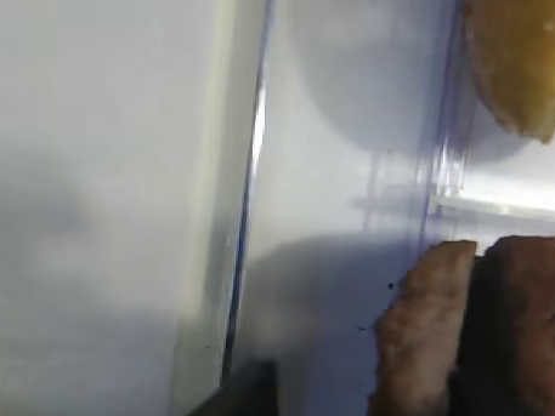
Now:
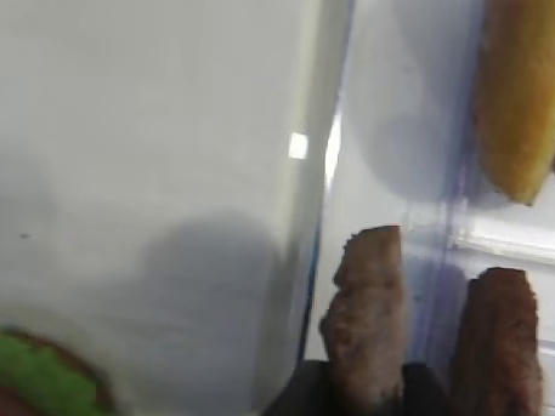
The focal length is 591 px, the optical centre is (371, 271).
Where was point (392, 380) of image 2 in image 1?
on the gripper
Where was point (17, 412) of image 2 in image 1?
out of view
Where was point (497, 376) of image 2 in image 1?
[526, 401]
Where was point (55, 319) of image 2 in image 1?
out of view
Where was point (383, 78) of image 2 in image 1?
out of view
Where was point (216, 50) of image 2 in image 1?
out of view
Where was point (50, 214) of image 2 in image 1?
out of view
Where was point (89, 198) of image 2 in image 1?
out of view
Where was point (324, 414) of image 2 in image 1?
on the gripper
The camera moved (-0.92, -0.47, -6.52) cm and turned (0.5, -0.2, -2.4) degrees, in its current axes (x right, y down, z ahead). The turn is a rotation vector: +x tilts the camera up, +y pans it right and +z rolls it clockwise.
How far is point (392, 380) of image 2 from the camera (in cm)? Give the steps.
Same point in image 1: it moves with the camera, so can't triangulate
Estimated depth ≈ 10.8 cm
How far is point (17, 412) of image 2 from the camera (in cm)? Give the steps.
Same point in image 1: out of view, so can't triangulate
Estimated depth ≈ 23.7 cm
